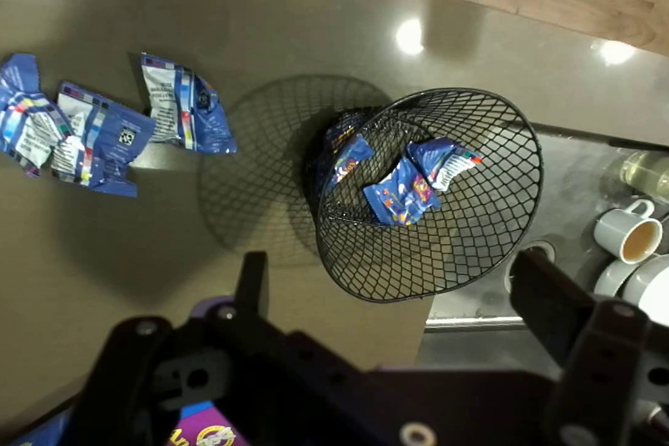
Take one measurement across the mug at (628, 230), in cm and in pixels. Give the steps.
Physical size ≈ 8.5 cm
Opposite edges: (618, 259), (635, 213)
Size in pixels = √((635 − 618)² + (259 − 213)²) = 49 px
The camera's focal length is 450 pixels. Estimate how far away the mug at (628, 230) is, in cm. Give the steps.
Distance = focal length × physical size ÷ size in pixels = 450 × 8.5 ÷ 49 = 78.1 cm
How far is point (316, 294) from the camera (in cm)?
48.4
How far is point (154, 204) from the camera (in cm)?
39.4
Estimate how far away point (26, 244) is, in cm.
37.5
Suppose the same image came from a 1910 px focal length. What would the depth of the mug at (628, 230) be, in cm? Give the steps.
Distance = focal length × physical size ÷ size in pixels = 1910 × 8.5 ÷ 49 = 331.3 cm
